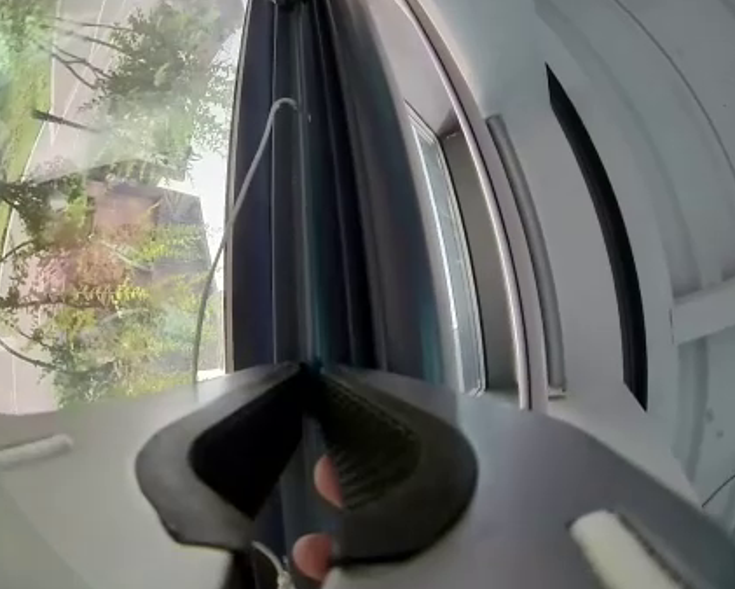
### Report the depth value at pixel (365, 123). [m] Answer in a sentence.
Looking through the camera, pixel (365, 123) is about 0.119 m away.

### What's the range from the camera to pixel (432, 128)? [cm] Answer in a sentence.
The depth of pixel (432, 128) is 67.8 cm.

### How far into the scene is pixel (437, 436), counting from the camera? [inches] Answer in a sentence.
In camera coordinates, pixel (437, 436) has a depth of 2.6 in.

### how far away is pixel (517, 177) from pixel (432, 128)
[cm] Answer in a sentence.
Pixel (432, 128) and pixel (517, 177) are 27.5 cm apart.

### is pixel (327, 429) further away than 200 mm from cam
No.

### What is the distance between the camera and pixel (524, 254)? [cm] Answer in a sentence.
Pixel (524, 254) is at a depth of 19.4 cm.

